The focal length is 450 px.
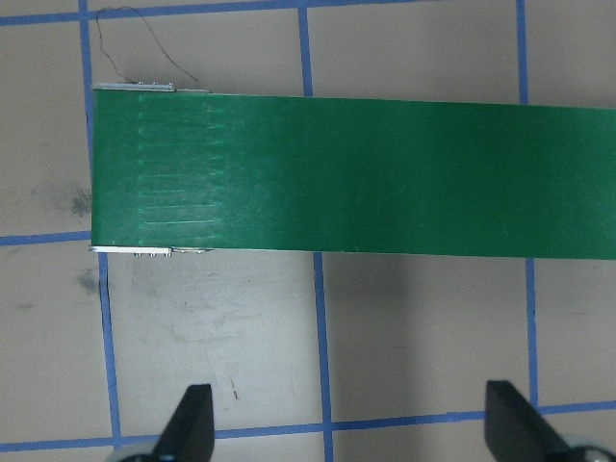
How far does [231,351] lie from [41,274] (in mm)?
229

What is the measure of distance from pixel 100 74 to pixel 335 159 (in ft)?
0.928

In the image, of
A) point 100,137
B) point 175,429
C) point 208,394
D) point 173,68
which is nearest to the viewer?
point 175,429

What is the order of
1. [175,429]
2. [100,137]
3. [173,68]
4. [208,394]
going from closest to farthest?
[175,429]
[208,394]
[100,137]
[173,68]

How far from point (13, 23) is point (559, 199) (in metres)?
0.610

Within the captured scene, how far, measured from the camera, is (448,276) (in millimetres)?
509

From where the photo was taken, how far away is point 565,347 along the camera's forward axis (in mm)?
515

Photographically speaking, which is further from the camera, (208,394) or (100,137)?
(100,137)

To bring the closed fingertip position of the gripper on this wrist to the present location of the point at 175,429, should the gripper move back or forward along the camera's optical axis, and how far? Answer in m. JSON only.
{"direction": "back", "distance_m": 0.043}

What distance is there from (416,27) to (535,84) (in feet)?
0.492

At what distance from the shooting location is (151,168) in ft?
1.399

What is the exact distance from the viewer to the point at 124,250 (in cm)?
42.7

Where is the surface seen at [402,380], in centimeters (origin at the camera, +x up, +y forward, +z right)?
(-17.3, 51.2, 10.4)

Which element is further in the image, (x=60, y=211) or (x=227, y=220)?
(x=60, y=211)

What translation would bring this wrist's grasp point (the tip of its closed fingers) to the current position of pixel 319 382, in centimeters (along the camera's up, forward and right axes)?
(-11.6, 35.0, -0.4)

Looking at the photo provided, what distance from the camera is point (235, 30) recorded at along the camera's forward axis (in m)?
0.493

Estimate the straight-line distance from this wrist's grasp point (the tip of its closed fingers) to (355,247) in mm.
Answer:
278

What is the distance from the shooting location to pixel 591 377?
51.7 cm

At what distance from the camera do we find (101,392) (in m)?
0.505

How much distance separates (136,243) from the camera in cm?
42.7

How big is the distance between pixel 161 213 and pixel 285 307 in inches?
6.84

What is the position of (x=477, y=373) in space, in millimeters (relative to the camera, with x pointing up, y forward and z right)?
(-166, 514, 191)

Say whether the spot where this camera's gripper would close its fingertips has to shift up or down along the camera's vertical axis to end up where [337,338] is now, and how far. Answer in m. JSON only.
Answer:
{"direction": "down", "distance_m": 0.065}

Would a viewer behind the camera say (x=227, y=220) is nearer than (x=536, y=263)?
Yes

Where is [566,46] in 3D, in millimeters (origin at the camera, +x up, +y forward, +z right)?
(208, 502, 288)

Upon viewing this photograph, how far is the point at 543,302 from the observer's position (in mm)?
512

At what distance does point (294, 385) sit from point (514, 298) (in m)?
0.272
